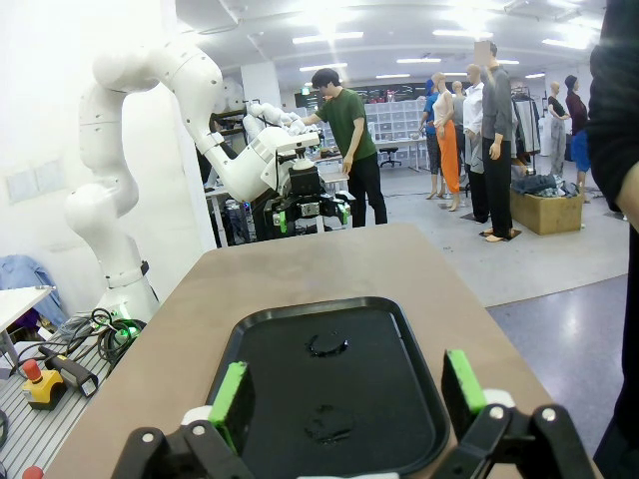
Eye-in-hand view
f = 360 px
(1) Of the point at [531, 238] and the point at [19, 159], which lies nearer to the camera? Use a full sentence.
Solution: Of the two, the point at [531, 238] and the point at [19, 159], the one nearest the camera is the point at [19, 159].
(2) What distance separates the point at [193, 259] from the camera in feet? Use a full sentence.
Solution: Along the camera's viewing axis, the point at [193, 259] is 6.4 ft out.
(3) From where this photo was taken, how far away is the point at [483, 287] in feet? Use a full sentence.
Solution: The camera depth at the point at [483, 287] is 7.7 ft.
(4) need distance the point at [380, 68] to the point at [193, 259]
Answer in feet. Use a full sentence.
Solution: The distance separating the point at [380, 68] and the point at [193, 259] is roughly 15.4 ft.
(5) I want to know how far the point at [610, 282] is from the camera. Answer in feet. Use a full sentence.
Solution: From the viewpoint of this photo, the point at [610, 282] is 6.4 ft away.
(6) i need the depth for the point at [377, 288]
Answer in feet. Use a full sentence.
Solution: The camera is separated from the point at [377, 288] by 2.0 ft.
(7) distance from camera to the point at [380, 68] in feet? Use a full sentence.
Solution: The point at [380, 68] lies at roughly 17.0 ft from the camera.
